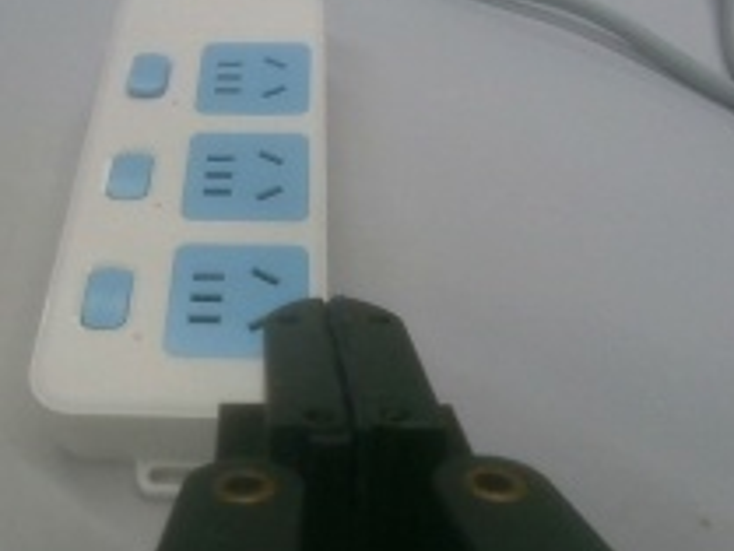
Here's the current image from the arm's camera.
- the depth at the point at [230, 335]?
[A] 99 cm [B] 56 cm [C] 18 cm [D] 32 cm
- C
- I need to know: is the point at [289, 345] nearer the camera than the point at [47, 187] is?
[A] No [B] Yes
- B
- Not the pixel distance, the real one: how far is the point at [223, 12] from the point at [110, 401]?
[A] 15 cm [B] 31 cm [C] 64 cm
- A
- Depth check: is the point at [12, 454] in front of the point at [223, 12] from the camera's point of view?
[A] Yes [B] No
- A
